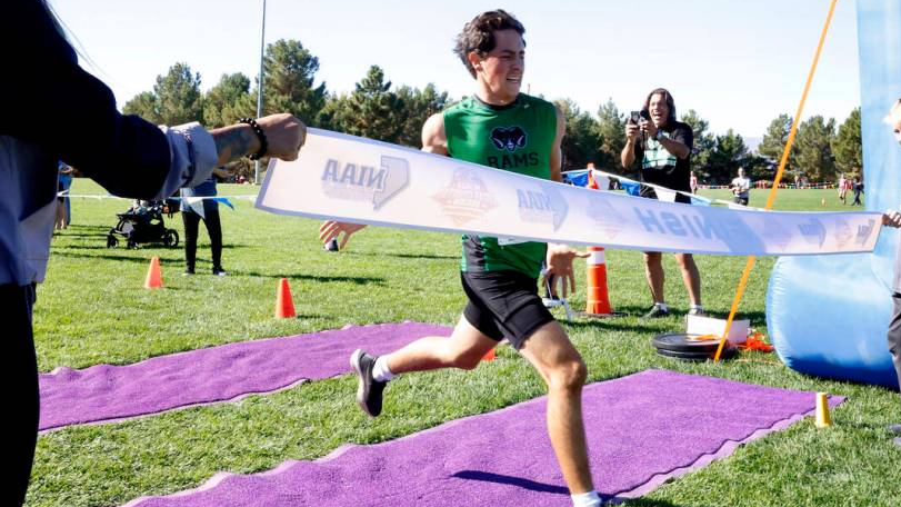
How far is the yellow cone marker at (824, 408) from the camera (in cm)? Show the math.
Edges: (818, 392), (824, 428)
True span across the line of sight ≈ 22.4 cm
Span in pixels = √((824 − 818)² + (428 − 392)²) = 36 px
Focal length ≈ 860 px
Depth = focal length × true span / span in pixels = 860 × 22.4 / 36 = 535.1 cm
